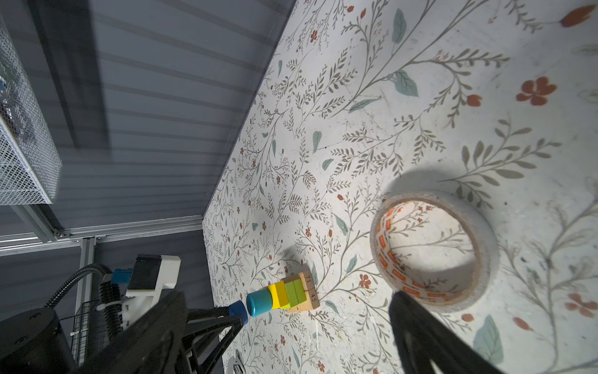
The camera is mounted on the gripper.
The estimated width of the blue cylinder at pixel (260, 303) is 4 centimetres.
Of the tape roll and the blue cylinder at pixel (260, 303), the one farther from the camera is the blue cylinder.
